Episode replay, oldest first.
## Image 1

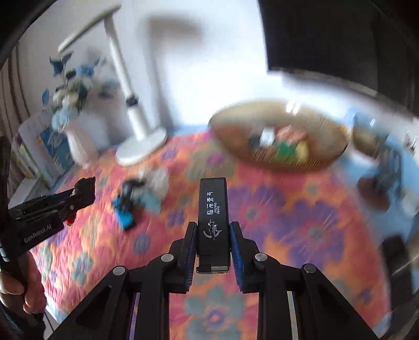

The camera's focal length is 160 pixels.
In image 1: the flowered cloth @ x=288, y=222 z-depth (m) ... 0.19
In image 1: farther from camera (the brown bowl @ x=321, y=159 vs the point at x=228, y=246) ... brown bowl @ x=321, y=159
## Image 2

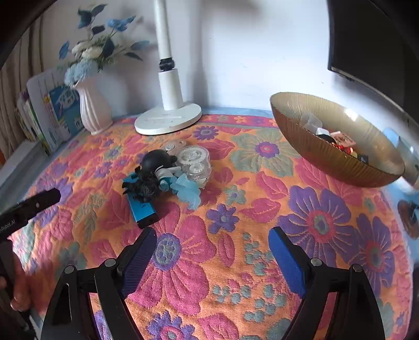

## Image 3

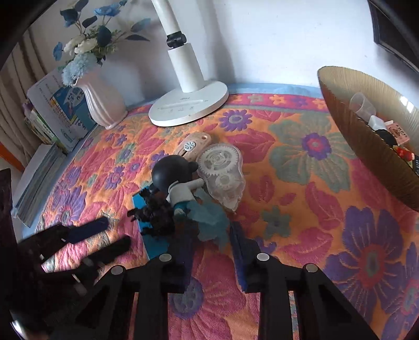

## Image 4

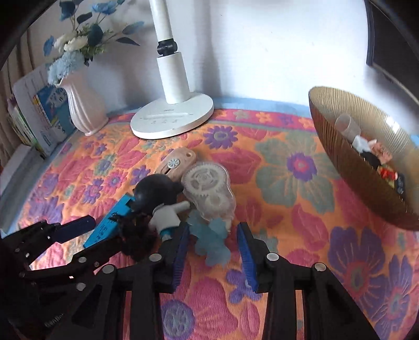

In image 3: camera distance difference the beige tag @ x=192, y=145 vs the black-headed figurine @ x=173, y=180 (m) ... 0.04
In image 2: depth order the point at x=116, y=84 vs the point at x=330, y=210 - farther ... point at x=116, y=84
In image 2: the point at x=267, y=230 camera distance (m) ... 0.15
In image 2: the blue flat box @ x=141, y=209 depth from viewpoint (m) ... 0.16
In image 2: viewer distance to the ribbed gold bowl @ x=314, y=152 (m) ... 0.15
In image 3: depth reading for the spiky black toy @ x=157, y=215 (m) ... 0.12
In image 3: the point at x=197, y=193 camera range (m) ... 0.14
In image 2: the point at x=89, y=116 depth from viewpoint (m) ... 0.30
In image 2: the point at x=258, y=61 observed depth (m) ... 0.30
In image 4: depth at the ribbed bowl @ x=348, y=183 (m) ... 0.12
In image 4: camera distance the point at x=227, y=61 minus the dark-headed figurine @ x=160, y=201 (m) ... 0.13
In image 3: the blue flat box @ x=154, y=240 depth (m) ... 0.13
